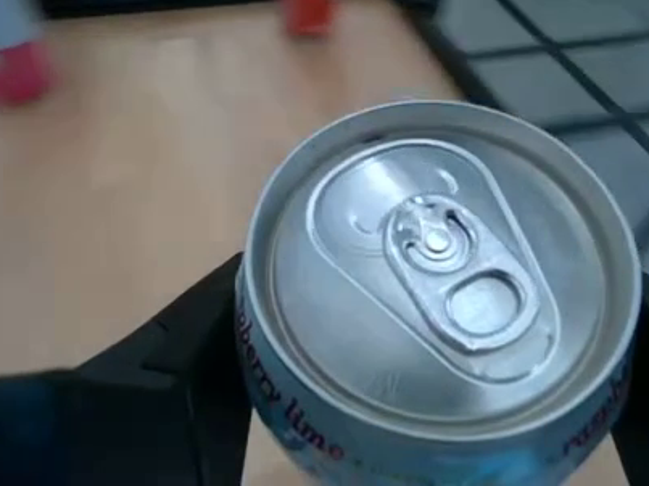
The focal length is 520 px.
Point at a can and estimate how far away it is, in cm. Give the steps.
Position in the image: (437, 287)
Edges: (237, 291), (640, 295)
Size in pixels = sqrt((640 - 237)**2 + (295 - 291)**2) = 403 px
True size ~ 5.8 cm
Depth = focal length * true size / size in pixels = 520 * 5.8 / 403 = 7.5 cm
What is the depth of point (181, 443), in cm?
6.9
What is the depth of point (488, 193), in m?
0.081
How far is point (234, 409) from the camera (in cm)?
8.8
